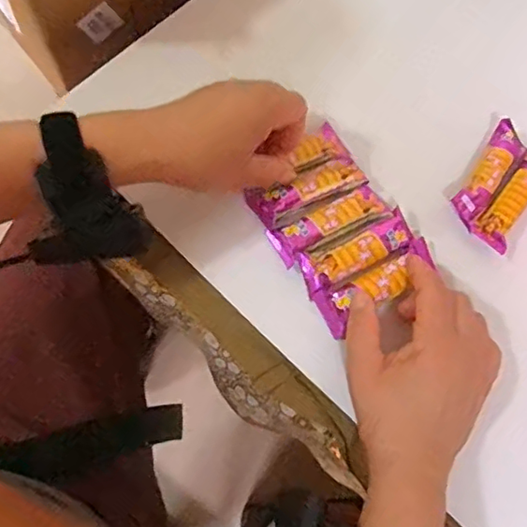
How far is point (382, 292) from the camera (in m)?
0.392
